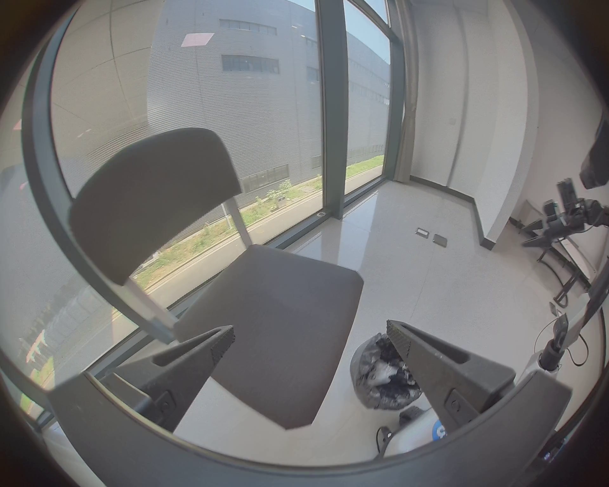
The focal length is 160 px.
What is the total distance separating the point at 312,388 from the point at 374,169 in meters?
2.366

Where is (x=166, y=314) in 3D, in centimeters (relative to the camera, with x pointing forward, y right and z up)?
(30.2, -33.2, -16.9)

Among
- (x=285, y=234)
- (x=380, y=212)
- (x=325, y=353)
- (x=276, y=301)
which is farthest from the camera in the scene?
(x=380, y=212)

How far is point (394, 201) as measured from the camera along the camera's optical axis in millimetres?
1687

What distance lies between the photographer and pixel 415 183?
220.9cm

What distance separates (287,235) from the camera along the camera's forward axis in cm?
118.2

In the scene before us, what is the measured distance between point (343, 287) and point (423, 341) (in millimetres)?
323

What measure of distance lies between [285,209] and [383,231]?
79.8 cm

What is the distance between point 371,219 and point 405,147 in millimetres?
1436

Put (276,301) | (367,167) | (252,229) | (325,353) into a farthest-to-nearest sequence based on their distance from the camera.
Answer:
(367,167), (252,229), (276,301), (325,353)

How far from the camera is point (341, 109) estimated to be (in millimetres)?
869

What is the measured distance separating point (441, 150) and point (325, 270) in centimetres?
267.3

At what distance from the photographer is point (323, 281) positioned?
39.3cm

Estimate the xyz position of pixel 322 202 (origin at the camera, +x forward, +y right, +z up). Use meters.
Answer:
(1.436, 0.155, 0.373)

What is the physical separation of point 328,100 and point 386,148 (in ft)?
5.187

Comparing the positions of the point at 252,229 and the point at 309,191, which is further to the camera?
the point at 309,191

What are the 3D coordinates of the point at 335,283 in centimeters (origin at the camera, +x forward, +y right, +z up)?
(38.5, 7.4, -9.4)

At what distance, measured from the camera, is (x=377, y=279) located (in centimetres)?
91.9

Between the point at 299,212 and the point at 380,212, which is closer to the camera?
the point at 299,212

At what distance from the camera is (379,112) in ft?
4.940

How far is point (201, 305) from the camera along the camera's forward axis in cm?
34.5

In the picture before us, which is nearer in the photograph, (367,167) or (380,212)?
(380,212)

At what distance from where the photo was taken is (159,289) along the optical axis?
2.191 ft
